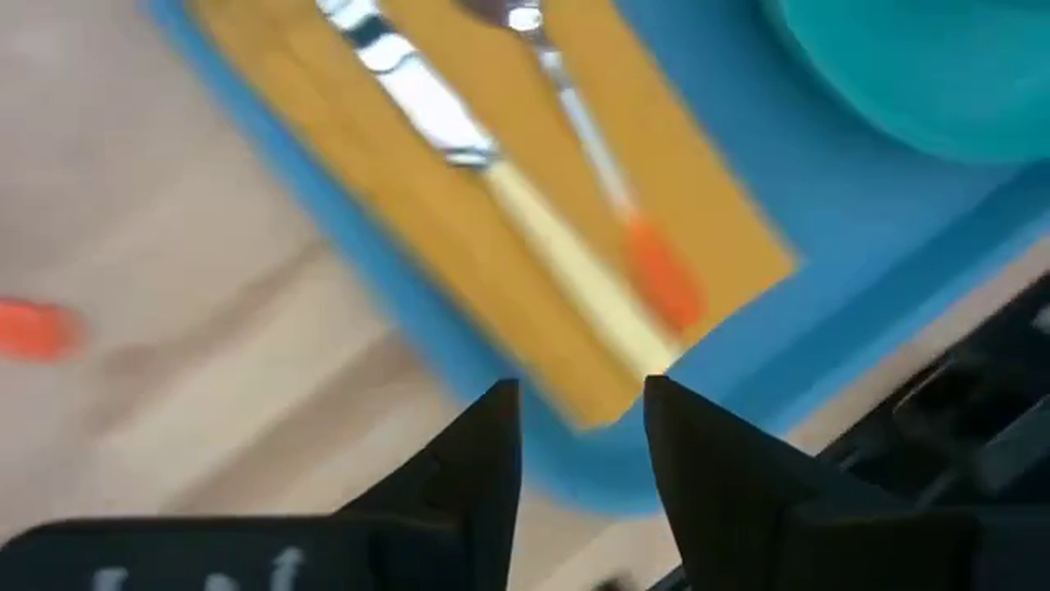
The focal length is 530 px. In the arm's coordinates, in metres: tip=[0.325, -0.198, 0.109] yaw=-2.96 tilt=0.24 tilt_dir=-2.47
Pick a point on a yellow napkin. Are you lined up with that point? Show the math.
Yellow napkin: pixel (274, 38)
Spot straight below the gripper: (494, 284)
Error right in the picture ≈ -0.074 m
Error up in the picture ≈ 0.089 m
Picture right, in the arm's axes = (cos(yaw), sin(yaw)) = (cos(-2.96), sin(-2.96)) = (-0.984, -0.181)
Picture up, in the arm's axes = (-sin(yaw), cos(yaw)) = (0.181, -0.984)
Move = error right * picture right + error up * picture up = -0.074 * (-0.984, -0.181) + 0.089 * (0.181, -0.984) = (0.089, -0.074) m
New position = tip + move = (0.325, -0.198) + (0.089, -0.074) = (0.414, -0.272) m
Length of the move = sqrt(0.089^2 + (-0.074)^2) = 0.116 m
Lined up (within 0.02 m)? 0.116 >= 0.02, so no
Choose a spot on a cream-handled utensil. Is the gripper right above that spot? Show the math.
Cream-handled utensil: pixel (614, 312)
Spot straight below the gripper: (494, 284)
Error right in the picture ≈ 0.048 m
Error up in the picture ≈ -0.013 m
Picture right, in the arm's axes = (cos(yaw), sin(yaw)) = (cos(-2.96), sin(-2.96)) = (-0.984, -0.181)
Picture up, in the arm's axes = (-sin(yaw), cos(yaw)) = (0.181, -0.984)
Move = error right * picture right + error up * picture up = 0.048 * (-0.984, -0.181) + (-0.013) * (0.181, -0.984) = (-0.050, 0.004) m
New position = tip + move = (0.325, -0.198) + (-0.050, 0.004) = (0.275, -0.194) m
Length of the move = sqrt((-0.050)^2 + 0.004^2) = 0.050 m
Lined up (within 0.02 m)? 0.050 >= 0.02, so no
